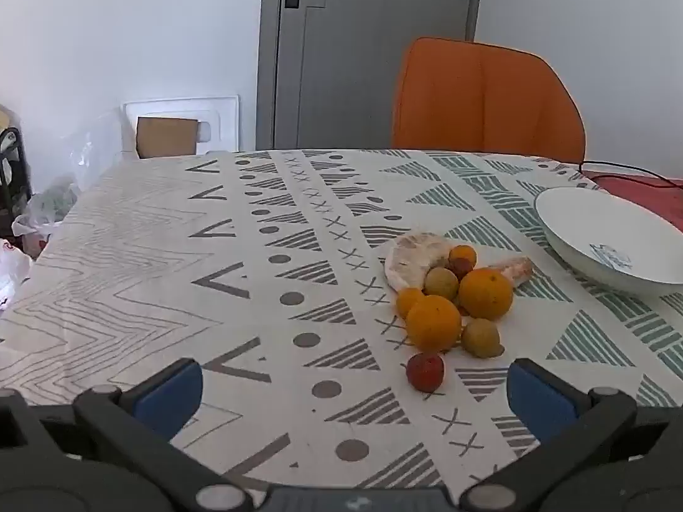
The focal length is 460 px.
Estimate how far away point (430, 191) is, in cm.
54.2
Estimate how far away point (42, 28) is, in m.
1.296
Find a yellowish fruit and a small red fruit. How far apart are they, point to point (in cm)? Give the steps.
Yellowish fruit: at (432, 321), depth ≈ 30.3 cm
Small red fruit: at (425, 369), depth ≈ 27.8 cm
Gap across the image ≈ 2.8 cm
Depth gap = 30.3 - 27.8 = 2.5 cm
Straight-line distance = √(gap across the image² + depth gap²) = √(2.8² + 2.5²) = 3.8 cm
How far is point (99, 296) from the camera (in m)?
0.316
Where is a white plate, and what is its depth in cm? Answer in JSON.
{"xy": [626, 248], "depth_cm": 46.8}
